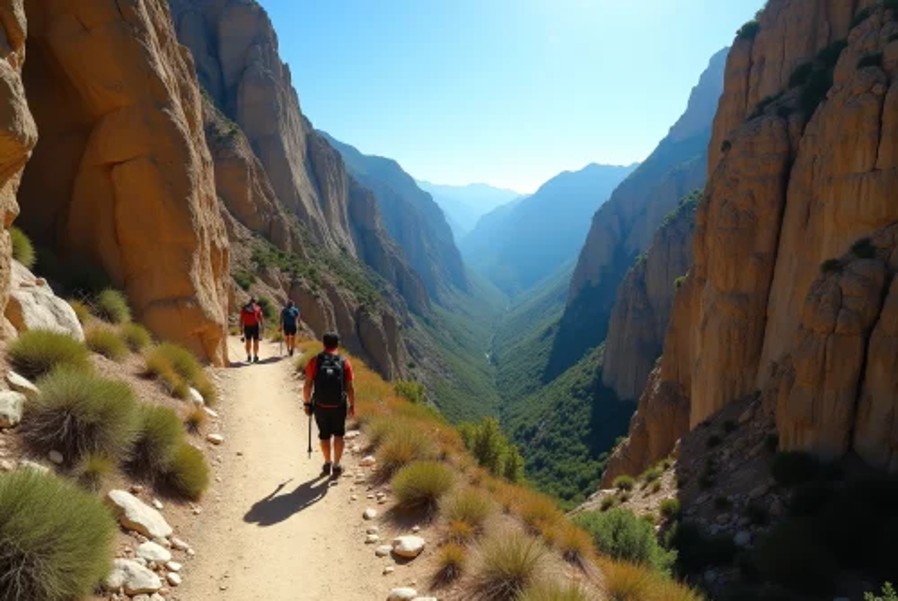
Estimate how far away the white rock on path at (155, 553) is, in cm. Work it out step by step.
Edge pixels: (137, 545), (171, 559)
Real size ≈ 42.1 cm
Size in the image = √((171 - 137)² + (559 - 545)²) = 37 px
Focal length ≈ 530 px
Distance = focal length · real size / size in the image = 530 · 42.1 / 37 = 603.1 cm
